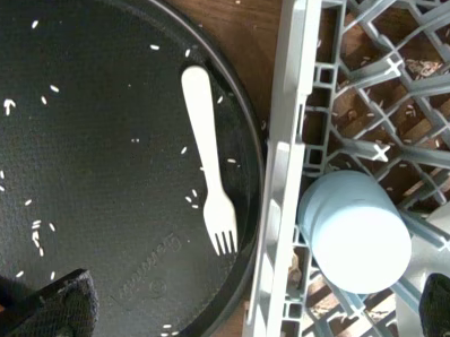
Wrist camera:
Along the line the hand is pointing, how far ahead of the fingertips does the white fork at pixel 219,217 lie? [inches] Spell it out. Eight inches.
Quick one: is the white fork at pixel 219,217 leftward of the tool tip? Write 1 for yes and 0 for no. 1
